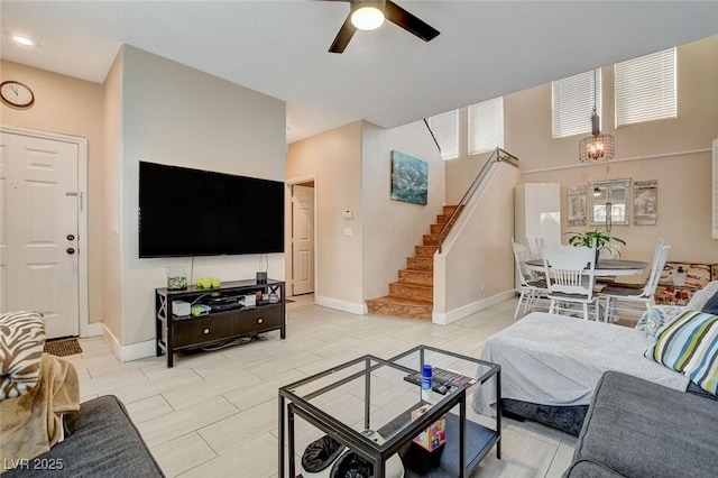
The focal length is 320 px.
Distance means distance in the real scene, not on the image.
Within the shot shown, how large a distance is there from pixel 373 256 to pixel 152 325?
115 inches

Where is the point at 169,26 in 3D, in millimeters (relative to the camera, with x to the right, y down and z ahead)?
(-1555, -1749, 2637)

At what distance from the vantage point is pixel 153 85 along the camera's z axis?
3.03 meters

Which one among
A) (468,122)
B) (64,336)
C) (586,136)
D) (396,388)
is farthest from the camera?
(468,122)

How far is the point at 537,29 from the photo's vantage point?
8.69ft

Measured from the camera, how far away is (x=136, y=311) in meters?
2.96

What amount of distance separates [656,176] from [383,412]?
616cm

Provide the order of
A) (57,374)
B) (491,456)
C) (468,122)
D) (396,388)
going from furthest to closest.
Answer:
1. (468,122)
2. (396,388)
3. (491,456)
4. (57,374)

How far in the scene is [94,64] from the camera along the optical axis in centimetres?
325

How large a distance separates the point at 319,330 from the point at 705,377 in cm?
325

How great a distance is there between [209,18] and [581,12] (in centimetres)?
288

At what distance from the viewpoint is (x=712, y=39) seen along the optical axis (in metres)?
4.89

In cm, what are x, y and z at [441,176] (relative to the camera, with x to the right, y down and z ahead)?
(171, -129, 666)

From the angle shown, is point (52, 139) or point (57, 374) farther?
point (52, 139)

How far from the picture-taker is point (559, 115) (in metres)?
6.29

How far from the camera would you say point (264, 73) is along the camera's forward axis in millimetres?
3387

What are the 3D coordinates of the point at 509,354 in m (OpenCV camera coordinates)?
(0.92, 0.70, 1.96)

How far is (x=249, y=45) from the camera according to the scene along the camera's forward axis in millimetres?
2898

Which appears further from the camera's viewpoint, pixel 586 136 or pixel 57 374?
pixel 586 136

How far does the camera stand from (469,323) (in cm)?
422

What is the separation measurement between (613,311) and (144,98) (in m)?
5.98

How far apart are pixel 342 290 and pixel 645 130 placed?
572cm

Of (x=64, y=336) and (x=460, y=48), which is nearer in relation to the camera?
(x=460, y=48)
